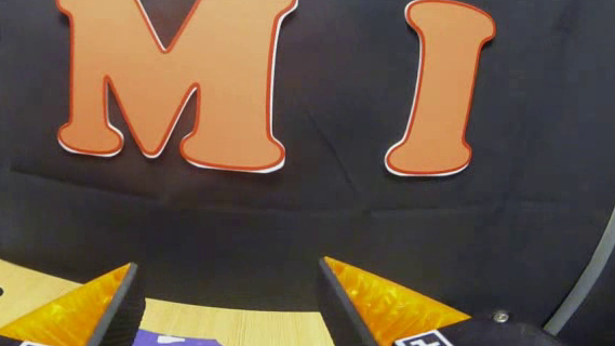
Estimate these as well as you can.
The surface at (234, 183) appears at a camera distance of 0.496m.
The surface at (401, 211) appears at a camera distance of 0.560m.
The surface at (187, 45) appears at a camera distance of 0.398m.
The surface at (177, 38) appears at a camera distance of 0.391m.
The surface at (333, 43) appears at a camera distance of 0.428m.
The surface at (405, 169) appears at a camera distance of 0.523m.
